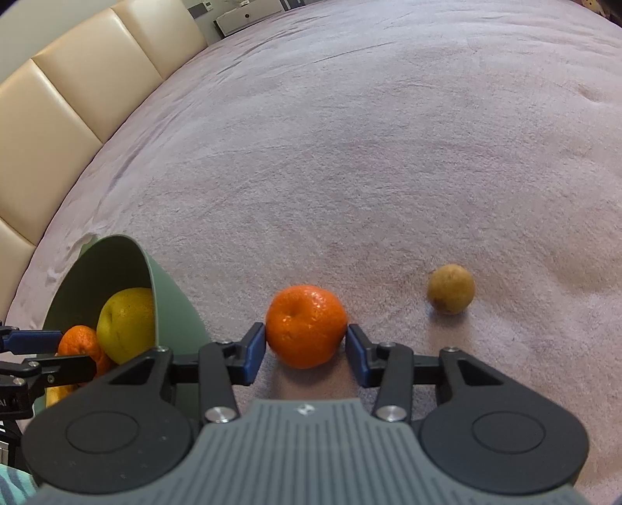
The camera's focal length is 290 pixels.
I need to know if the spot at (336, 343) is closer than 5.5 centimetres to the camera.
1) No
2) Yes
1) No
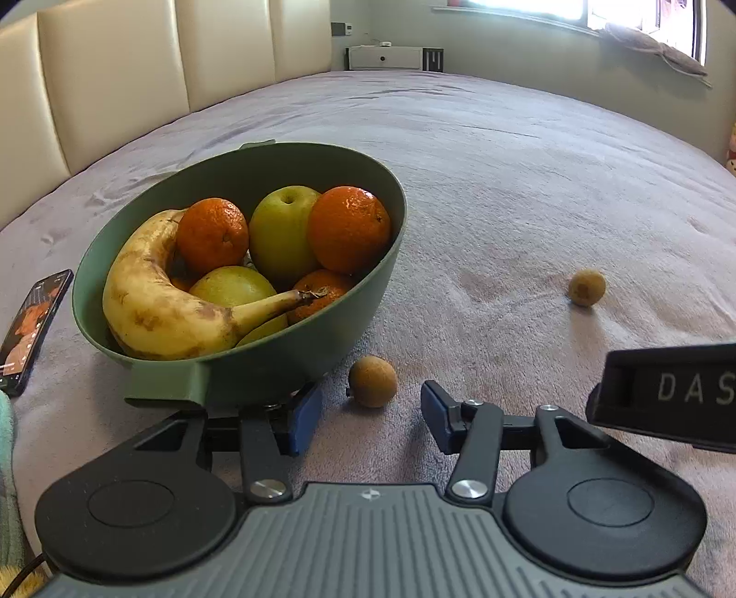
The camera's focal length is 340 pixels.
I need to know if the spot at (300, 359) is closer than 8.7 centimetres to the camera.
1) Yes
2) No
2) No
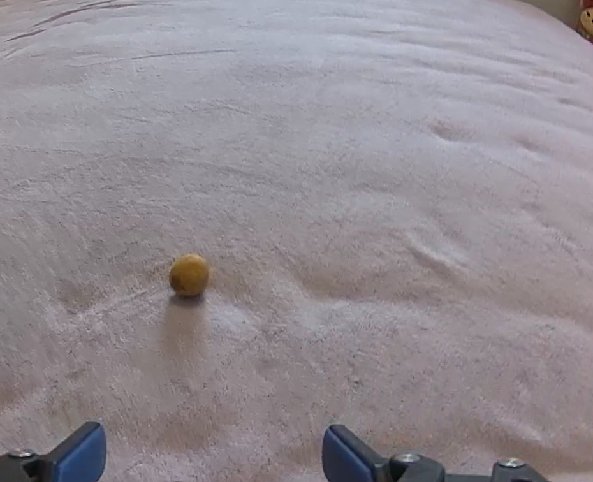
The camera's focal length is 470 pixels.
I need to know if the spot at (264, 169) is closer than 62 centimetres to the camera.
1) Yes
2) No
1) Yes
